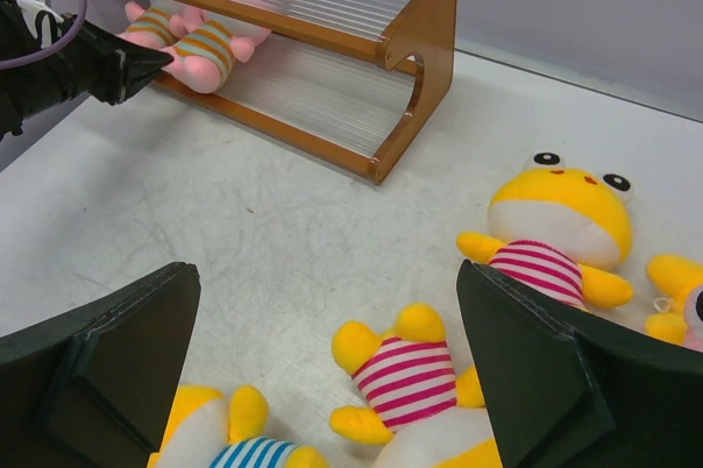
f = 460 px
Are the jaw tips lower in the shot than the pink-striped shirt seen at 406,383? No.
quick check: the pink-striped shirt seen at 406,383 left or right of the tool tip Should be right.
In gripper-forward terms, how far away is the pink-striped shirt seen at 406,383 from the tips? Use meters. The pink-striped shirt seen at 406,383: 0.041 m.
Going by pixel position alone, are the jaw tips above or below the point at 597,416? The jaw tips appear above the point at 597,416 in the camera image.
